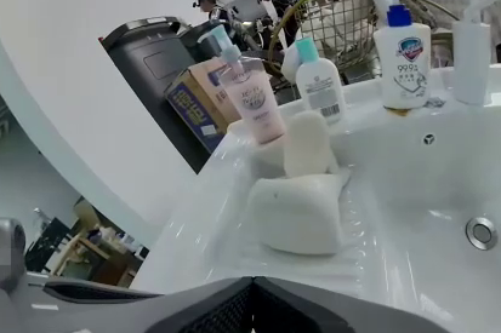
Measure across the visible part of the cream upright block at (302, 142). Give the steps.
Physical size: about 6.1 cm
Edge pixels: (282, 145), (329, 140)
Apparent size = sqrt((329 - 282)^2 + (145 - 140)^2) = 47 px
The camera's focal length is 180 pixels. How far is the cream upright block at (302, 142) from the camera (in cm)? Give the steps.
Depth = focal length * physical size / apparent size = 180 * 6.1 / 47 = 23.4 cm
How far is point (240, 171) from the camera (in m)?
0.300
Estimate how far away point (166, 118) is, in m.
0.745
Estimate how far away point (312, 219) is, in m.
0.153
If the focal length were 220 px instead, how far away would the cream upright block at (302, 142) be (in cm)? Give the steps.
Depth = focal length * physical size / apparent size = 220 * 6.1 / 47 = 28.6 cm
